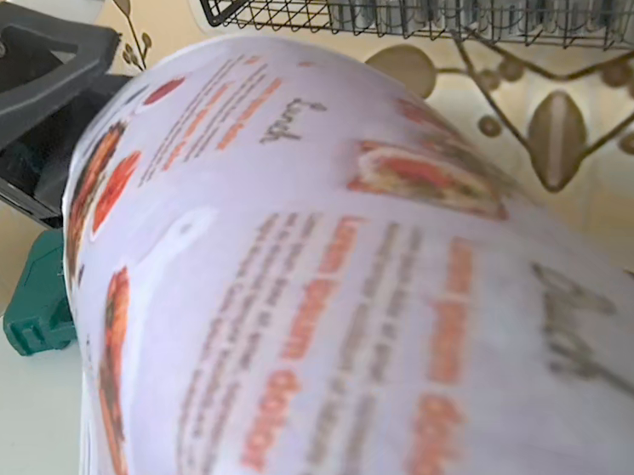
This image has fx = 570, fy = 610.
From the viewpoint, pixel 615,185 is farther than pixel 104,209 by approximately 347 mm.
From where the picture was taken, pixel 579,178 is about 486 mm away.
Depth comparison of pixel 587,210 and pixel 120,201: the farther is pixel 587,210.
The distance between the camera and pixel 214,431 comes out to 76 mm.
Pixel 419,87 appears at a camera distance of 505 mm.
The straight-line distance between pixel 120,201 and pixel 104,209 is 7 mm.
